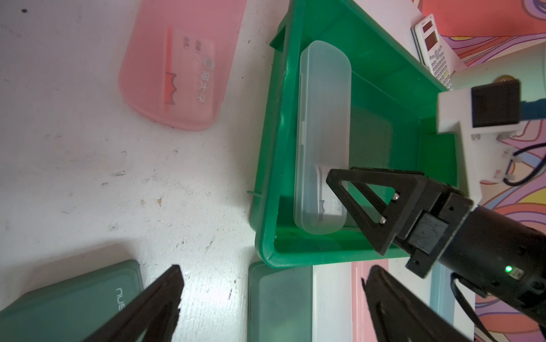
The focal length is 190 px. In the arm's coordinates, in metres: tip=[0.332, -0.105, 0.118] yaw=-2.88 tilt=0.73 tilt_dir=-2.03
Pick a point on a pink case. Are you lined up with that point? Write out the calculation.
Pink case: at (182, 43)
Going straight down, the gripper lands at: (219, 229)
Error right in the image ≈ -0.038 m
Error up in the image ≈ 0.150 m
Image right, in the arm's axes = (cos(yaw), sin(yaw)) = (cos(-2.88), sin(-2.88)) = (-0.966, -0.259)
Image up, in the arm's axes = (-sin(yaw), cos(yaw)) = (0.259, -0.966)
Move = error right · image right + error up · image up = -0.038 · (-0.966, -0.259) + 0.150 · (0.259, -0.966) = (0.076, -0.135) m
Goal = tip + move = (0.332, -0.105) + (0.076, -0.135) = (0.408, -0.240) m
Length of the move = √(0.076² + (-0.135)²) = 0.155 m
Lined up (within 0.02 m)? 0.155 ≥ 0.02, so no
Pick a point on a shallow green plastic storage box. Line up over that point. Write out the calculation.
Shallow green plastic storage box: at (395, 140)
Going straight down, the gripper lands at: (219, 229)
Error right in the image ≈ 0.303 m
Error up in the image ≈ 0.108 m
Image right, in the arm's axes = (cos(yaw), sin(yaw)) = (cos(-2.88), sin(-2.88)) = (-0.966, -0.259)
Image up, in the arm's axes = (-sin(yaw), cos(yaw)) = (0.259, -0.966)
Move = error right · image right + error up · image up = 0.303 · (-0.966, -0.259) + 0.108 · (0.259, -0.966) = (-0.265, -0.183) m
Goal = tip + move = (0.332, -0.105) + (-0.265, -0.183) = (0.067, -0.288) m
Length of the move = √((-0.265)² + (-0.183)²) = 0.322 m
Lined up before moving (within 0.02 m)? 0.322 ≥ 0.02, so no
